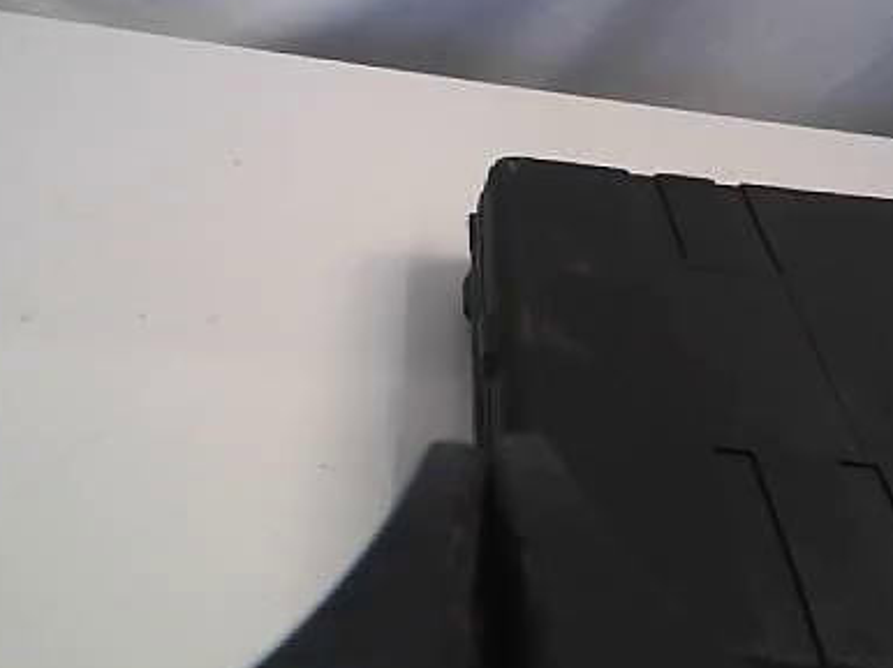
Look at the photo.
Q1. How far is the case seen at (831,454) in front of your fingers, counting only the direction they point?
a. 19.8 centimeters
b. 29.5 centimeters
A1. a

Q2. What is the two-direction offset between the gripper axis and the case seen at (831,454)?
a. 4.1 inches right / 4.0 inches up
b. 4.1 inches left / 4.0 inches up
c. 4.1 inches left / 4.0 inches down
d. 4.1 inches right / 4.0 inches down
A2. d

